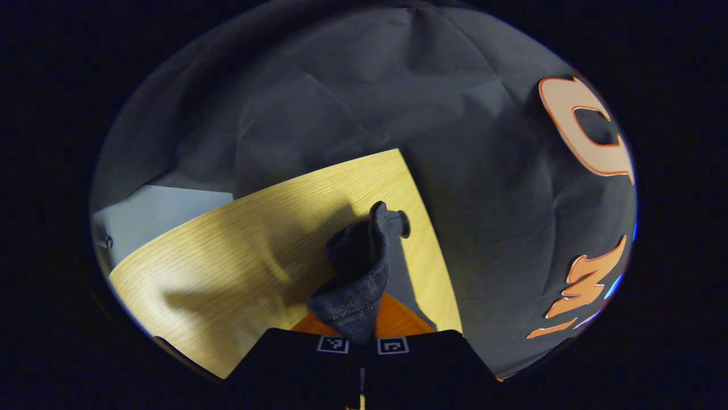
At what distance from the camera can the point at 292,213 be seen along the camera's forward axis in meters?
0.14

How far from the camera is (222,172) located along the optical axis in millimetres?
572

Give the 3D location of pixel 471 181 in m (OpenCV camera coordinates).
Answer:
(0.257, -0.072, 0.377)

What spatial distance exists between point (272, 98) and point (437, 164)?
50.4 centimetres

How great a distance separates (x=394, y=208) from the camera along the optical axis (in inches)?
12.25

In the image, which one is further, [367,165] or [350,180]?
[367,165]

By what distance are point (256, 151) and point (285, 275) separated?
53.0 centimetres

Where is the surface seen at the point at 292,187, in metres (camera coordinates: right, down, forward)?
(-0.064, -0.022, 0.153)

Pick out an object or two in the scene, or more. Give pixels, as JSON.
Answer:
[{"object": "jeans", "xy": [356, 285]}]

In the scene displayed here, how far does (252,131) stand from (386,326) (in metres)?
0.61

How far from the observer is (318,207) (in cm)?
17.1

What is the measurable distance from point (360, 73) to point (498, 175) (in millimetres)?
442

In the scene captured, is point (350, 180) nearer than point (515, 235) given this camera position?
Yes

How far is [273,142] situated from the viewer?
47.0cm

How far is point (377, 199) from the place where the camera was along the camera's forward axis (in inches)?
10.59

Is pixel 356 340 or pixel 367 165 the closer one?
pixel 356 340

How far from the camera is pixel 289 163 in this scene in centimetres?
52.6

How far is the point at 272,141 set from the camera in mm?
467
